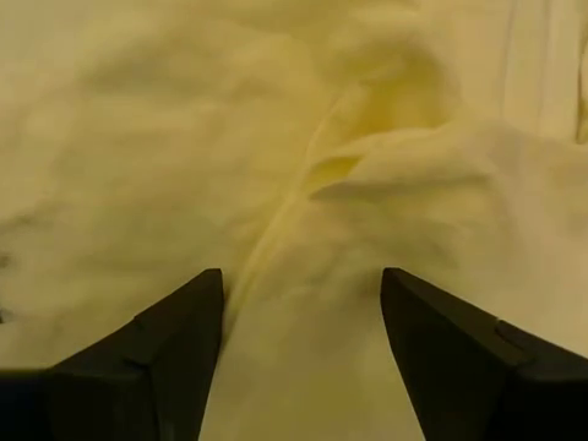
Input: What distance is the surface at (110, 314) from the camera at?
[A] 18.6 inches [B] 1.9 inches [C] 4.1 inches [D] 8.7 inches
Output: [C] 4.1 inches
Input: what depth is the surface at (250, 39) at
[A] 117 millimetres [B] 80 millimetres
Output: [A] 117 millimetres
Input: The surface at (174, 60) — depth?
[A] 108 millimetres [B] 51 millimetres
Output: [A] 108 millimetres
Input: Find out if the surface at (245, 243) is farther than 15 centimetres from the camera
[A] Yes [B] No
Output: [B] No
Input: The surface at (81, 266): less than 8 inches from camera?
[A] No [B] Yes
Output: [B] Yes
